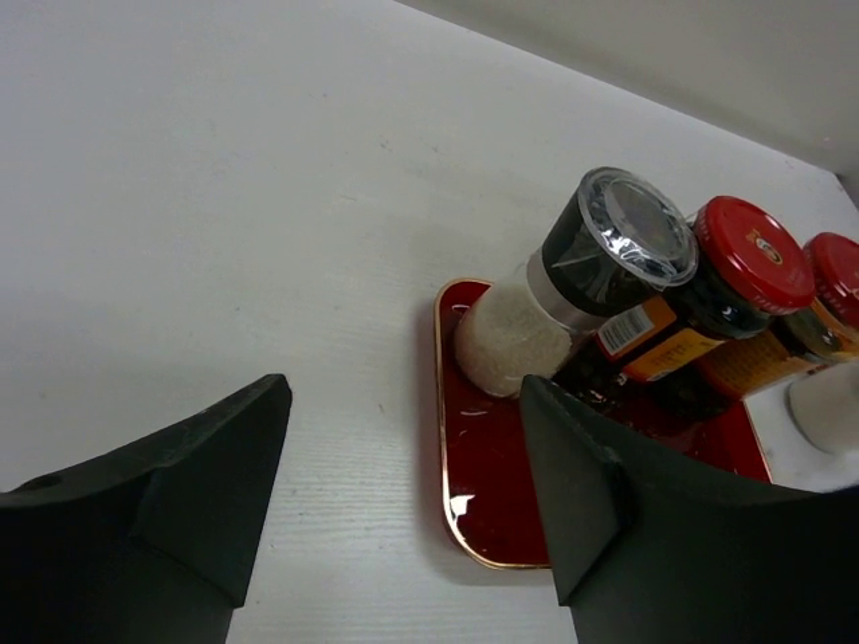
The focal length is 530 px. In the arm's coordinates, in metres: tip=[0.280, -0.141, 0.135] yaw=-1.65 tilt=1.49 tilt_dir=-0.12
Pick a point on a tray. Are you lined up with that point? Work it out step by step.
Tray: pixel (487, 486)
Going straight down, the gripper lands at: (304, 502)
Gap right in the picture ≈ 0.096 m
Gap up in the picture ≈ 0.018 m
Picture right, in the arm's axes = (cos(yaw), sin(yaw)) = (cos(-1.65), sin(-1.65)) = (-0.079, -0.997)
Picture up, in the arm's axes = (-sin(yaw), cos(yaw)) = (0.997, -0.079)
Move = gap right × picture right + gap up × picture up = 0.096 × (-0.079, -0.997) + 0.018 × (0.997, -0.079) = (0.010, -0.097) m
Goal = tip + move = (0.280, -0.141) + (0.010, -0.097) = (0.290, -0.238) m
Length of the move = √(0.010² + (-0.097)²) = 0.098 m
Lined up (within 0.02 m)? 0.098 ≥ 0.02, so no
